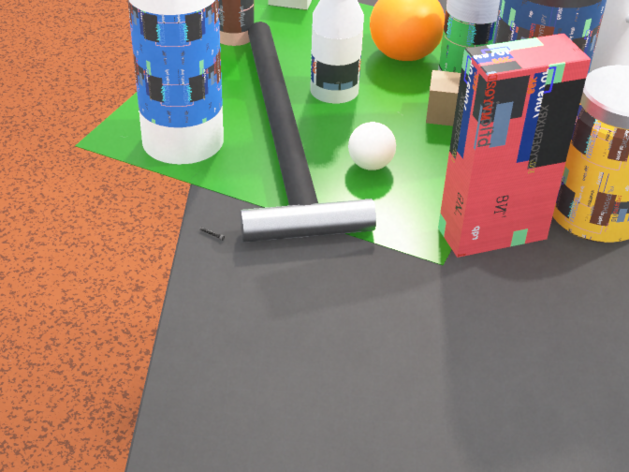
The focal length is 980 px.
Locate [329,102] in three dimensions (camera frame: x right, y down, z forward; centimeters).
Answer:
(1.4, -13.2, 97.1)

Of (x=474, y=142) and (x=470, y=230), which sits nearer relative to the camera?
(x=474, y=142)

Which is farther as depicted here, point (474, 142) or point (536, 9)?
point (536, 9)

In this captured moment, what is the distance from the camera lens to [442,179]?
2.892 ft

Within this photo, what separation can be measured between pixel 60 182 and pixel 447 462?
156.7 centimetres

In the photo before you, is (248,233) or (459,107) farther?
(248,233)

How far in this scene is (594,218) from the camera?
80.2cm

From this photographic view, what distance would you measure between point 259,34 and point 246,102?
9.5 cm

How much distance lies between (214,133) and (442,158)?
210 millimetres

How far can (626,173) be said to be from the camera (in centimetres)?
76.9

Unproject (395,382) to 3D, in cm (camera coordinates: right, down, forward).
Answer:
(5.8, 10.4, 69.9)

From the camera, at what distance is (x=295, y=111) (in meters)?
0.958

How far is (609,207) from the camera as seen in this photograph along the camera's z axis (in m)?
0.791

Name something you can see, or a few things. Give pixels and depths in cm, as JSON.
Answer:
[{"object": "box", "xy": [510, 141], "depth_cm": 73.7}, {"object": "jar", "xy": [617, 153], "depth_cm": 75.8}, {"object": "ball", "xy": [372, 146], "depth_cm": 85.9}, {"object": "hammer", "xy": [294, 167], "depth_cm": 84.6}]

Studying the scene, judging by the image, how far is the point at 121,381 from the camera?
64.91 inches

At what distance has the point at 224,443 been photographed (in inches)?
25.72

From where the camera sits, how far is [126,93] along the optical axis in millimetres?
2329

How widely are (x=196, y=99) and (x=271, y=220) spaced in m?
0.137
